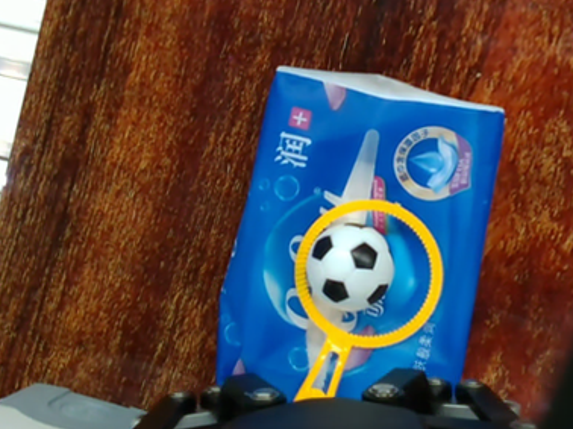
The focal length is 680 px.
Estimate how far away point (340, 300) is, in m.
0.266
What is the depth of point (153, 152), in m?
0.327
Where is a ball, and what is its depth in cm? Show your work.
Position in the image: (350, 259)
Endpoints: (306, 268), (393, 268)
Size in pixels = 393 − 306 = 87 px
Real size ≈ 3.4 cm
Distance = focal length × real size ÷ size in pixels = 680 × 3.4 ÷ 87 = 26.6 cm
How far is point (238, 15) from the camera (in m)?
0.323
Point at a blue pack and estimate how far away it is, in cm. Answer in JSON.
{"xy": [369, 138], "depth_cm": 27.7}
